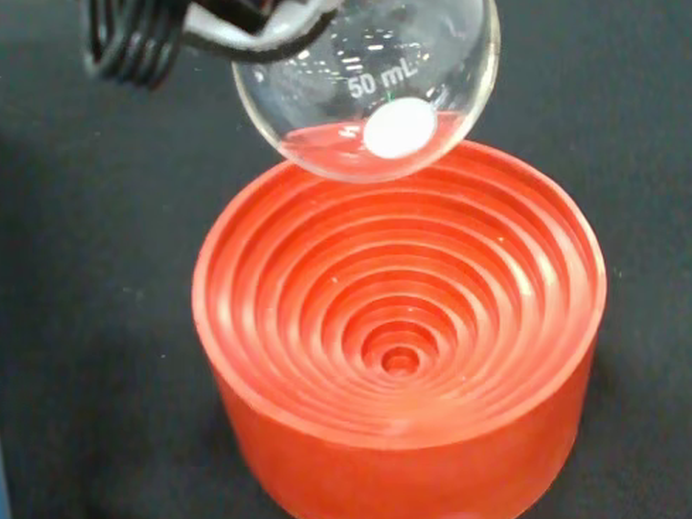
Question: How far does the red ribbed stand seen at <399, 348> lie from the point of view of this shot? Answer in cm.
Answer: About 22.9 centimeters.

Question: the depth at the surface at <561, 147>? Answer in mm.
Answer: About 300 millimeters.

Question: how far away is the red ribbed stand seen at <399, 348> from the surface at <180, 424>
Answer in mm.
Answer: About 64 millimeters.

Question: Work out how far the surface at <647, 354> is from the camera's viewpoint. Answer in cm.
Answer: About 24.3 centimeters.

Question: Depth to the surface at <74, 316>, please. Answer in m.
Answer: About 0.262 meters.

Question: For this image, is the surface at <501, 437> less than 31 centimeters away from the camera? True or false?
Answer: True.

